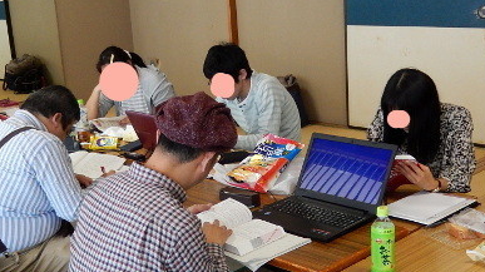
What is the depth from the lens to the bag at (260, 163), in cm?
313.4
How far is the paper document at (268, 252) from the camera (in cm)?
240.0
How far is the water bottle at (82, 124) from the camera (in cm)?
409.8
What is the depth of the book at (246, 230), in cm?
254.6
